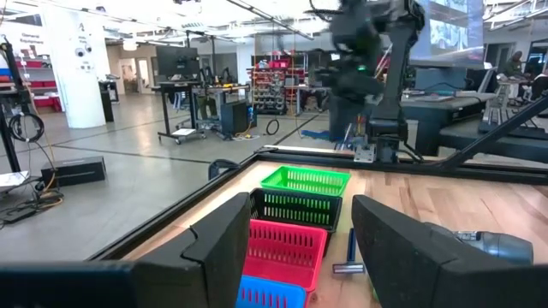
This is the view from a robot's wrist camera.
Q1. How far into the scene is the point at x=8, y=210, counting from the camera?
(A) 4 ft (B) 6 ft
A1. B

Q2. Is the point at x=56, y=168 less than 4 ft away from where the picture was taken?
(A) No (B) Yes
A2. A

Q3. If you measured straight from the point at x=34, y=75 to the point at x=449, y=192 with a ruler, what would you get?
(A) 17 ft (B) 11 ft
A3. A

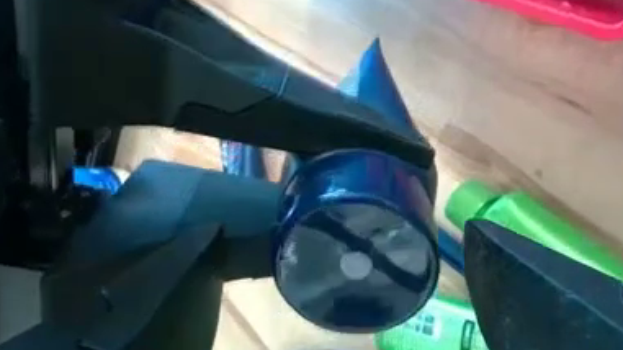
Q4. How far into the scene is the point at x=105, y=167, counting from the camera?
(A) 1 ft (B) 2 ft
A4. B

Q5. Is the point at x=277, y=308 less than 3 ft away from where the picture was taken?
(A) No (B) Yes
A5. B

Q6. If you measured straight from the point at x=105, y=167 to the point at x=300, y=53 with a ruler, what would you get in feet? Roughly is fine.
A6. 1 ft

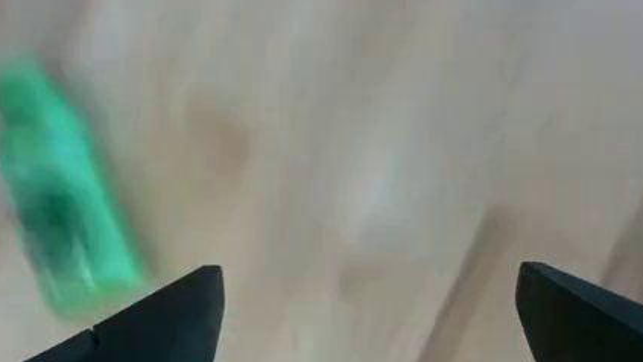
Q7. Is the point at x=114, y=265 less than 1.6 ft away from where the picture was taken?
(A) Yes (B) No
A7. A

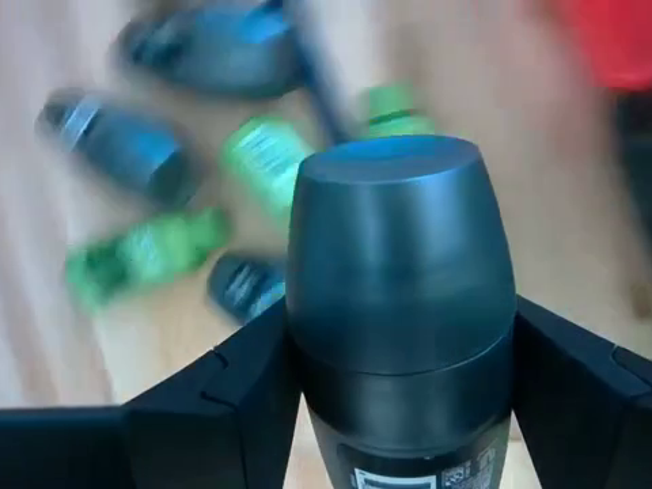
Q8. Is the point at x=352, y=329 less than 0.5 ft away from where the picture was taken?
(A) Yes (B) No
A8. A

